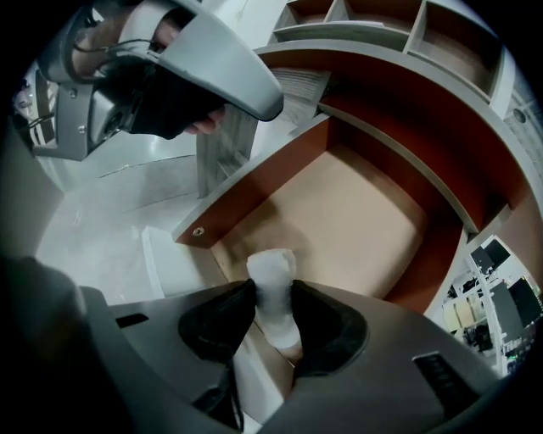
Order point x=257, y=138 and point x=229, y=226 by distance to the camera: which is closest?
Point x=229, y=226
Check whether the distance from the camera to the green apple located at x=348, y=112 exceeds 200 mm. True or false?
Not visible
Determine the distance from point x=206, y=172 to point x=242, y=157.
Approx. 250 mm
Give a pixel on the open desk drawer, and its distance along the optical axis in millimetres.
x=357, y=220, 126 mm
